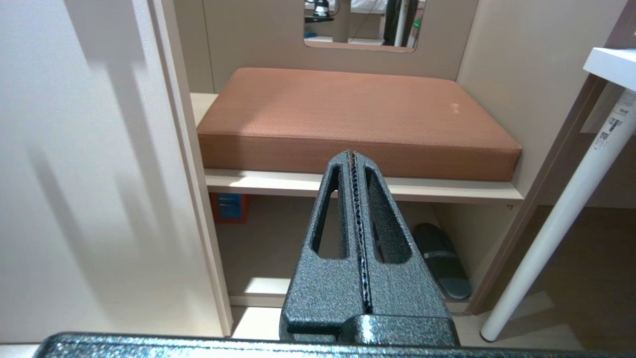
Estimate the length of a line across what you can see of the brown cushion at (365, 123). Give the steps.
Actual span ≈ 67.2 cm
Endpoints: (204, 116), (504, 130)
Apparent span = sqrt((504 - 204)^2 + (130 - 116)^2) = 300 px
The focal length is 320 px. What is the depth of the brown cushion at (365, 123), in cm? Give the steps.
Distance from the camera = focal length * actual span / apparent span = 320 * 67.2 / 300 = 71.7 cm
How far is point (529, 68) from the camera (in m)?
0.662
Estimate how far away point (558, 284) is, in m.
1.006
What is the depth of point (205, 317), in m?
0.754
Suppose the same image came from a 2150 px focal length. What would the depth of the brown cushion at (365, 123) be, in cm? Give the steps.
Distance from the camera = focal length * actual span / apparent span = 2150 * 67.2 / 300 = 481.6 cm
